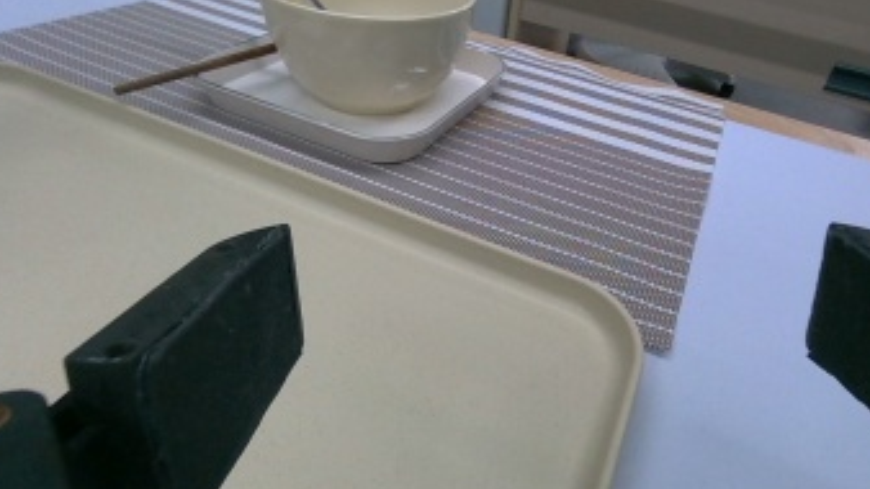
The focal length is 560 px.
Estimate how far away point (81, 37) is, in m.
0.371
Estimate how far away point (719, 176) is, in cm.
32.6
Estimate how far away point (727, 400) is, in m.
0.195
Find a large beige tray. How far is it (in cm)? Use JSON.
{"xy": [449, 415], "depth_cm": 17.3}
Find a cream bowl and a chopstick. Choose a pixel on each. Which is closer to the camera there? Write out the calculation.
Cream bowl: pixel (369, 50), depth ≈ 27.8 cm
Chopstick: pixel (148, 81), depth ≈ 30.8 cm
Compare the depths: 27.8 < 30.8
Answer: cream bowl
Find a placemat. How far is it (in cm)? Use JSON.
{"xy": [564, 176], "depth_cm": 30.3}
